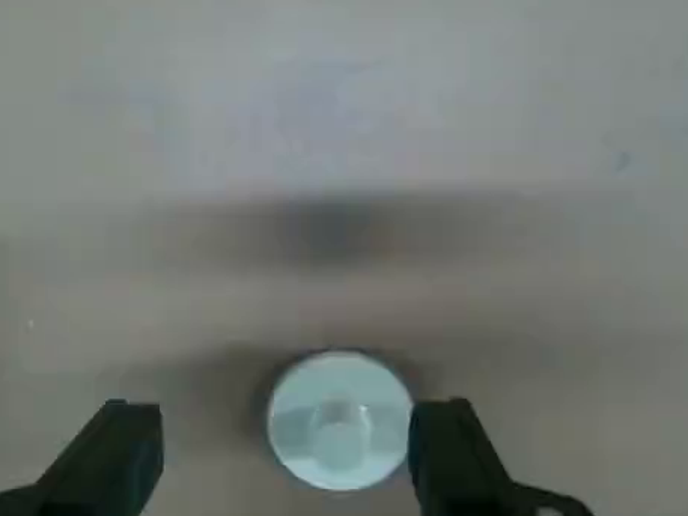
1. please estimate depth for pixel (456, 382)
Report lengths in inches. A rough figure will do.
10
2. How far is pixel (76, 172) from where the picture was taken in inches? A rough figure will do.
9
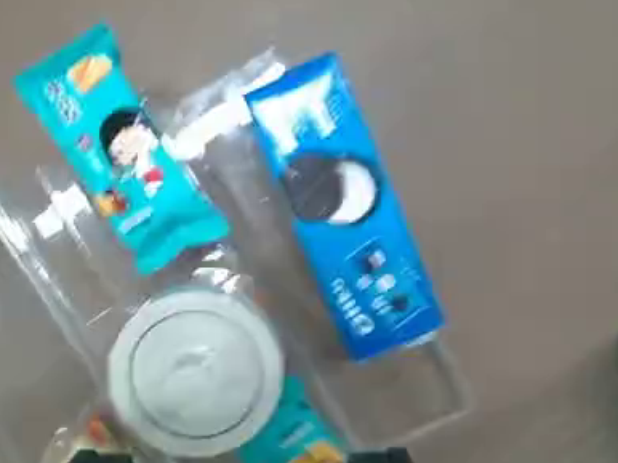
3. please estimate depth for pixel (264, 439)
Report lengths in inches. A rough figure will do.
13
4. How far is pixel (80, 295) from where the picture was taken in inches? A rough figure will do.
17
